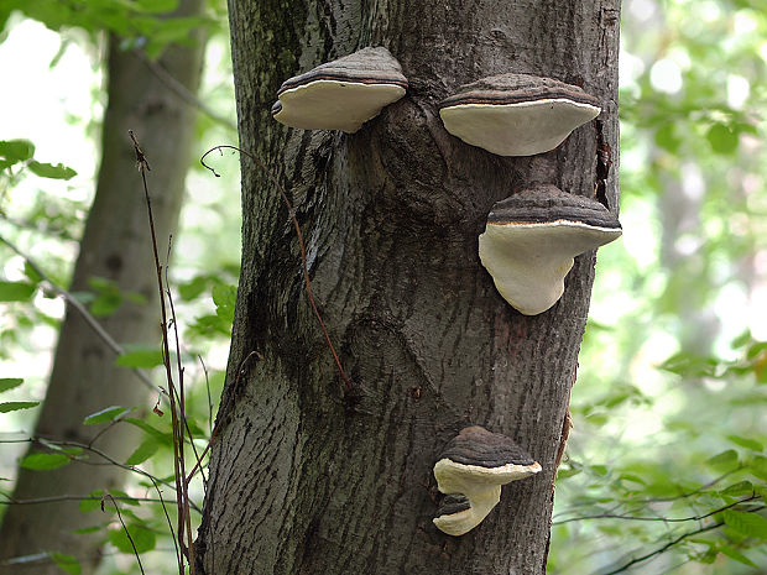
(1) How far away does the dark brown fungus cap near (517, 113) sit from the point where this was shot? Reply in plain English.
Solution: 0.839m from the camera.
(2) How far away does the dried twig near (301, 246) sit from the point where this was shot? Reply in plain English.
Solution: 0.971m from the camera.
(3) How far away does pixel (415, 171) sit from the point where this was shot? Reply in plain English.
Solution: 0.897m from the camera.
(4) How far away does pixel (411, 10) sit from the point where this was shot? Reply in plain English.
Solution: 0.914m from the camera.
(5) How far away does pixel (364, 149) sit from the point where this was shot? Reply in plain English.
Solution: 0.915m from the camera.
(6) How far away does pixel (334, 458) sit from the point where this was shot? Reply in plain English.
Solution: 0.950m from the camera.
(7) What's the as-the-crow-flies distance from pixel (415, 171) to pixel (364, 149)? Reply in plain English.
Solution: I'd say 0.055m.
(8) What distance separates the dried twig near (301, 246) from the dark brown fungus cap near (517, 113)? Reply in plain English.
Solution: It comes to 0.261m.
